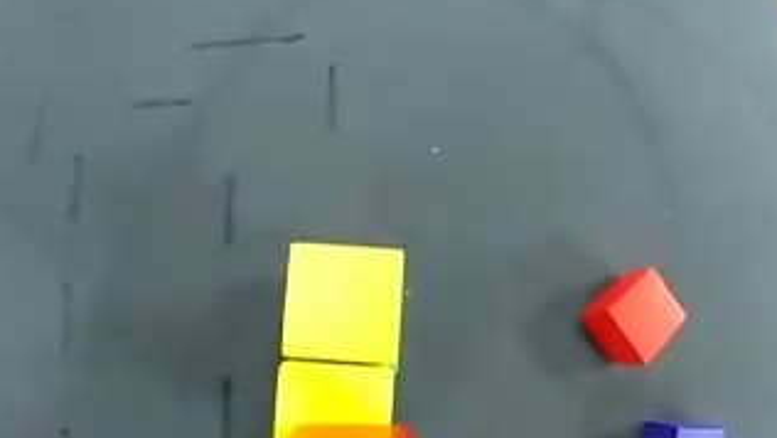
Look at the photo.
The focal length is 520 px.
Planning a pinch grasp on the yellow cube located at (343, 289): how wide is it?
Approximately 2.9cm.
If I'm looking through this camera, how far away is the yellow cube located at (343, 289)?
Approximately 13.4cm.
